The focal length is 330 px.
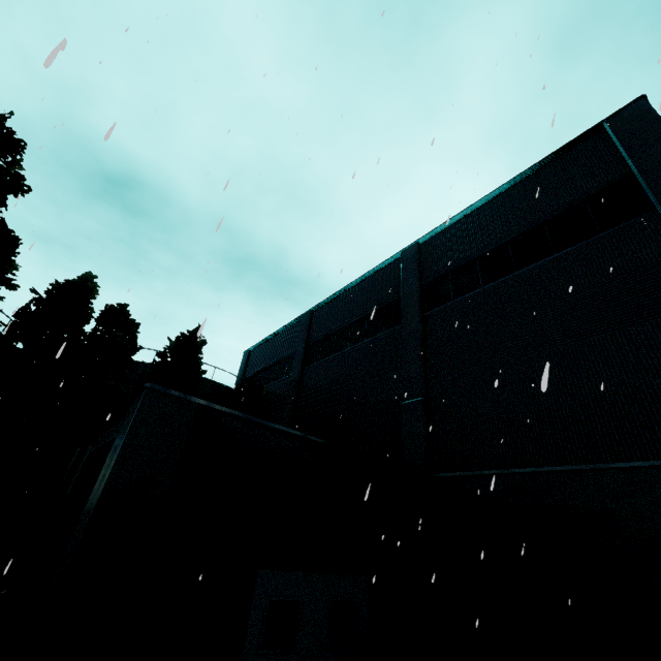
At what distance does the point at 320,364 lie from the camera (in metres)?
17.4

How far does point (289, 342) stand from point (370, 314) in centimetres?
723

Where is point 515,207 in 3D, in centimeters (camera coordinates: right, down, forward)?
(663, -441, 1182)

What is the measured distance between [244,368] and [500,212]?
19578 millimetres

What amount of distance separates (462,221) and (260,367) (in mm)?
15796

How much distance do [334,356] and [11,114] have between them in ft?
49.3

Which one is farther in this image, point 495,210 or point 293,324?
point 293,324

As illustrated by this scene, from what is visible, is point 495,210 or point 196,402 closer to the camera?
point 196,402

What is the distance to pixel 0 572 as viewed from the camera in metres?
10.6

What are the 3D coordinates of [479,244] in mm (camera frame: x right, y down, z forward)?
(5595, -3233, 12391)

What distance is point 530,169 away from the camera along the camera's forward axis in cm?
1180

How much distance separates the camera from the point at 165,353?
1647 cm

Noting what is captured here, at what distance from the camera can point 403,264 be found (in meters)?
15.2

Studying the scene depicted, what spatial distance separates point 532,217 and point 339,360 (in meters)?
9.71

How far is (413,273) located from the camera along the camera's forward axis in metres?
14.3

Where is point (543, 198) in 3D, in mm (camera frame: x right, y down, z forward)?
(7139, -4408, 11062)

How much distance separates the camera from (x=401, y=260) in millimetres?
15422

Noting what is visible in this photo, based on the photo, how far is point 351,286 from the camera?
59.9 feet

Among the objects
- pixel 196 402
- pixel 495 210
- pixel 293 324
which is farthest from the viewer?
pixel 293 324

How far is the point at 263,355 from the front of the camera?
933 inches

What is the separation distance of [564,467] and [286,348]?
16.3 metres

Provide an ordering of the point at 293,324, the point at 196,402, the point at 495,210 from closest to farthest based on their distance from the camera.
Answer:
the point at 196,402 < the point at 495,210 < the point at 293,324
